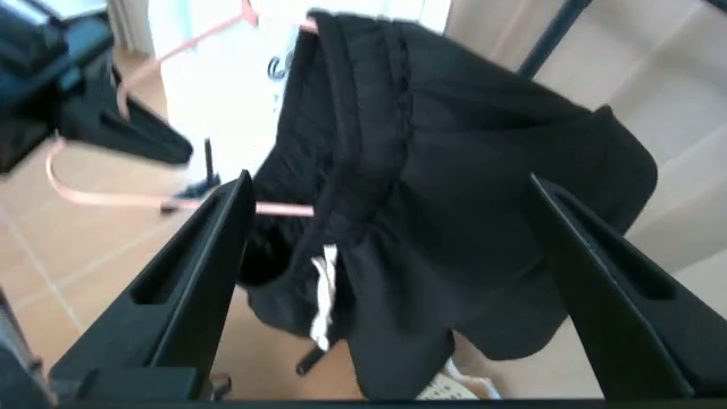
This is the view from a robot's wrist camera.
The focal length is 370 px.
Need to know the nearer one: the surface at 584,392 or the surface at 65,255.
The surface at 584,392
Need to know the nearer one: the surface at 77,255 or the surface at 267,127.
The surface at 267,127
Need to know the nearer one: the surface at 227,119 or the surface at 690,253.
The surface at 690,253
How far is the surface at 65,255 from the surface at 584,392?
157.8 cm
